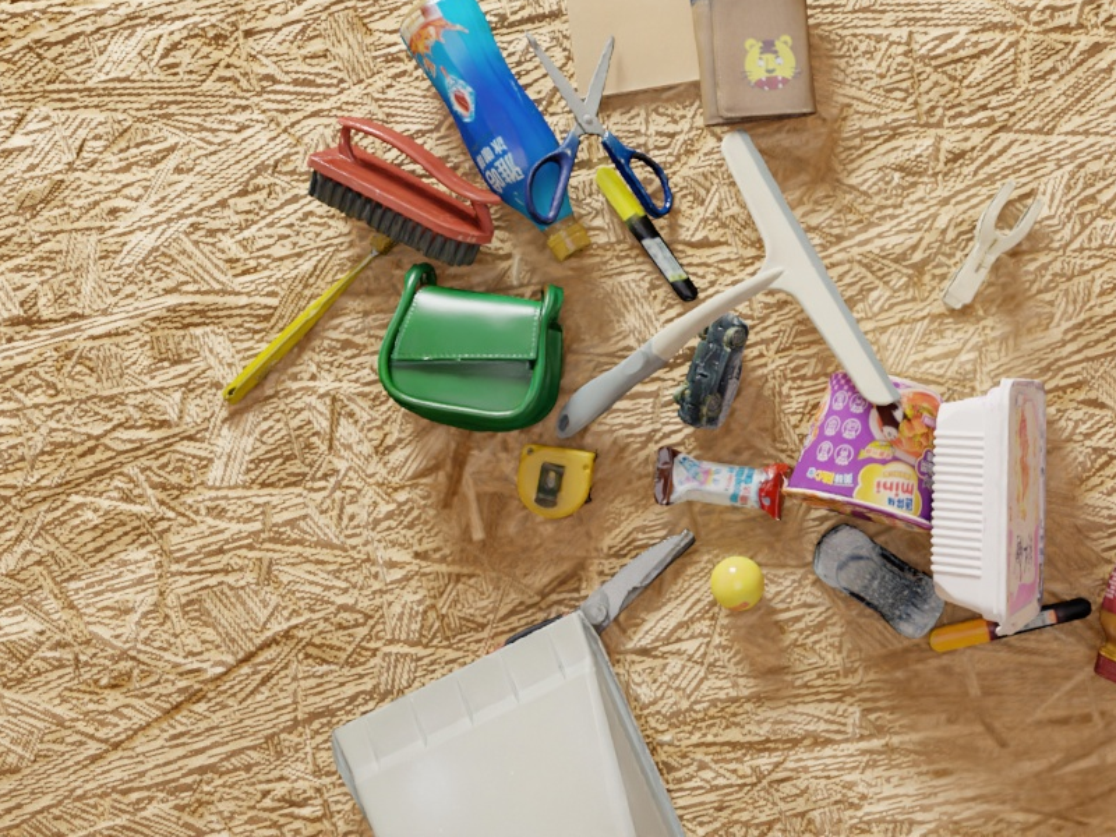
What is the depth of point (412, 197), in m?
0.932
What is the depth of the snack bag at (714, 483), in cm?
96.6
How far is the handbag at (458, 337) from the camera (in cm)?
96.7
